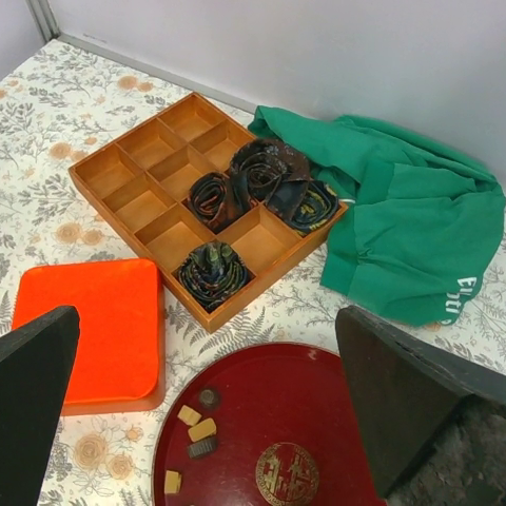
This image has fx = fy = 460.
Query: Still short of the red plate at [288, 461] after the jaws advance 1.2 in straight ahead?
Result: yep
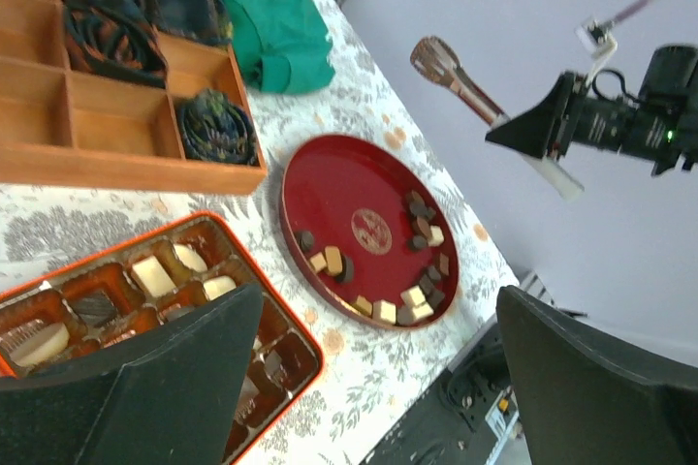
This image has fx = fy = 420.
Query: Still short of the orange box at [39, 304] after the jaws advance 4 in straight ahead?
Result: nope
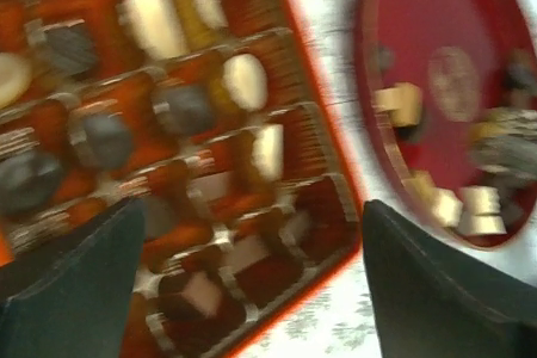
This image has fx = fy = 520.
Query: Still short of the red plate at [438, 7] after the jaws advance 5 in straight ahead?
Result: yep
